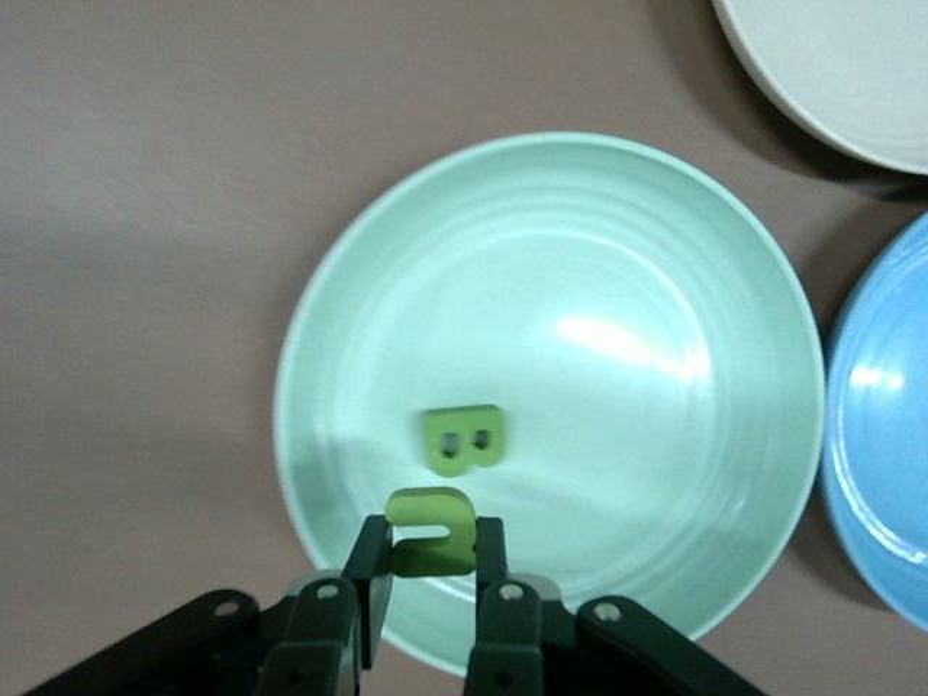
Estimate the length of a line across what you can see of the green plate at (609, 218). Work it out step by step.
Actual span ≈ 19.2 cm
Edges: (293, 320), (822, 418)
Apparent span = √((822 − 293)² + (418 − 320)²) = 538 px
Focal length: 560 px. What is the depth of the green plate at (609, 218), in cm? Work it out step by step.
Depth = focal length × actual span ÷ apparent span = 560 × 19.2 ÷ 538 = 20.0 cm
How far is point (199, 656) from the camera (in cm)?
9.8
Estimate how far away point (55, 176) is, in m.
0.194
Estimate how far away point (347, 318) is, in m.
0.196
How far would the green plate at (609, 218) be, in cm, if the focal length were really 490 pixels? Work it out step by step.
Depth = focal length × actual span ÷ apparent span = 490 × 19.2 ÷ 538 = 17.5 cm
